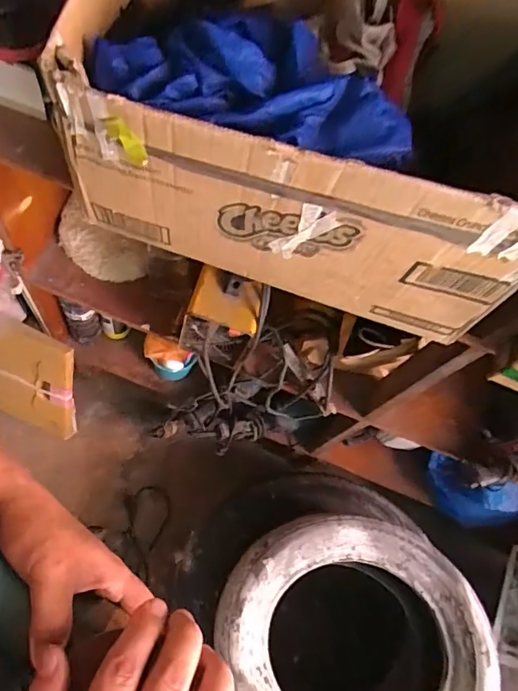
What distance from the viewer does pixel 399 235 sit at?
0.484m

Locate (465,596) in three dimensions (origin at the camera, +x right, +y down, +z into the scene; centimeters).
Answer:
(40.9, 52.6, 98.2)

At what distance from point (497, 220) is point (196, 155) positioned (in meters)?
0.247

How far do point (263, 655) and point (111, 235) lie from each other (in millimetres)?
901

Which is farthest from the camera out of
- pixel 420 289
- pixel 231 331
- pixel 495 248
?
pixel 231 331

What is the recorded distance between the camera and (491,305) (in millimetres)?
558

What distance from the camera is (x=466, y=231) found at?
0.462 meters

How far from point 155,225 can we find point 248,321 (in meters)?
0.264

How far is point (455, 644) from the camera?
957mm

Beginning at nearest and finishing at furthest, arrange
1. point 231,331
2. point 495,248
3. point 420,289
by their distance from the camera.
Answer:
point 495,248 → point 420,289 → point 231,331

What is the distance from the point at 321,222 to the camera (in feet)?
1.618

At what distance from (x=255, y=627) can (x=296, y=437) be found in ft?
1.654

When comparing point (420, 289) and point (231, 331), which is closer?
point (420, 289)

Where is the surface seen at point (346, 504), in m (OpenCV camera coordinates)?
(0.204, 0.409, 1.185)

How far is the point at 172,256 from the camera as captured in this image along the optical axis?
875mm

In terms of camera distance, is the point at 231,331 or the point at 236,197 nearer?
the point at 236,197

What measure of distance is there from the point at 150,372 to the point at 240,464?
0.367 m

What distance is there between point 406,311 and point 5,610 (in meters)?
0.509

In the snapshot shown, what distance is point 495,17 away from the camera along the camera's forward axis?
55.8 cm

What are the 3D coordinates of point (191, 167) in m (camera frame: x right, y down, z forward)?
(-0.068, -0.149, 0.455)

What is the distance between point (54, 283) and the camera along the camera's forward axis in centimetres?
96.7

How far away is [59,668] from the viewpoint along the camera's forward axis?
0.706ft

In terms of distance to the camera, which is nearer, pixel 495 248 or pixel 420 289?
pixel 495 248
